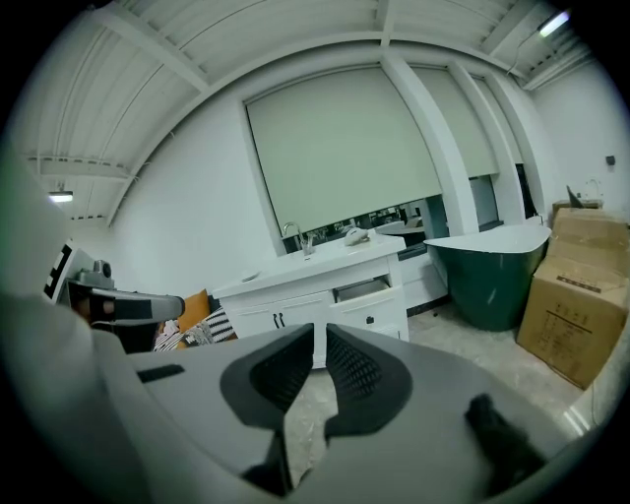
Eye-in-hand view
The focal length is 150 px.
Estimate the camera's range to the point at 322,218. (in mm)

1329 mm

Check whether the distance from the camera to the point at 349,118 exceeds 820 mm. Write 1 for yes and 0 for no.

1

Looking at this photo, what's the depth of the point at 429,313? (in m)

1.054 m

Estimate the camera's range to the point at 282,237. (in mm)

1399 mm

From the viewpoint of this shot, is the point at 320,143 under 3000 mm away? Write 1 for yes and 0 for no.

1

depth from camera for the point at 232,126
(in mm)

1099 mm

